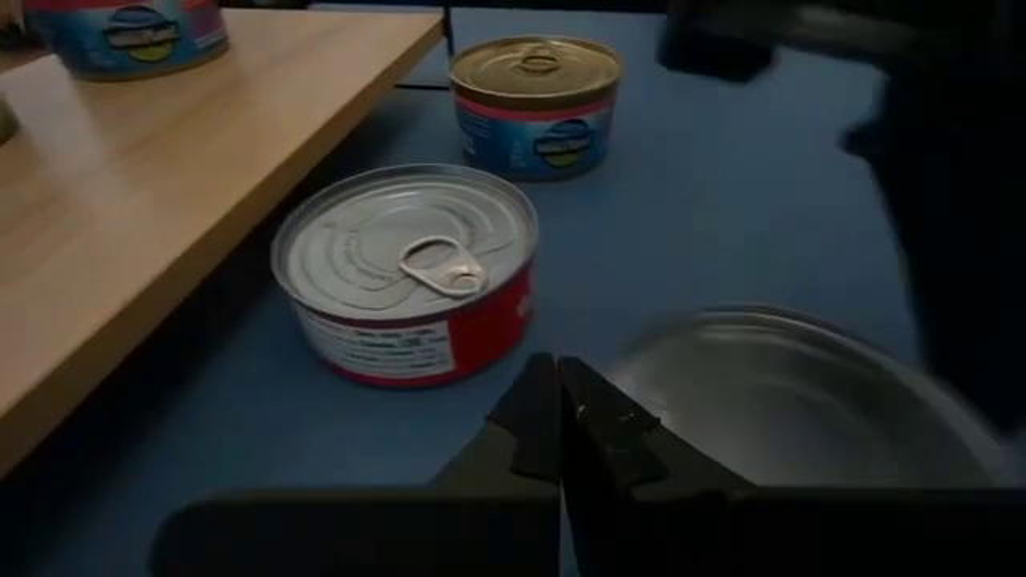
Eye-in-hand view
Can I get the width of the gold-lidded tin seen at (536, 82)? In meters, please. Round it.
0.07 m.
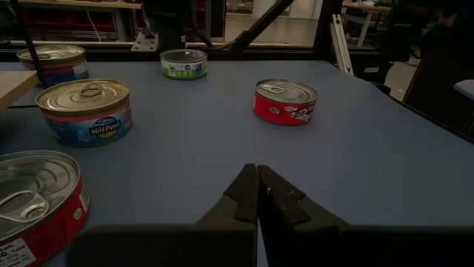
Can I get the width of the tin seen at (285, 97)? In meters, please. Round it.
0.08 m.
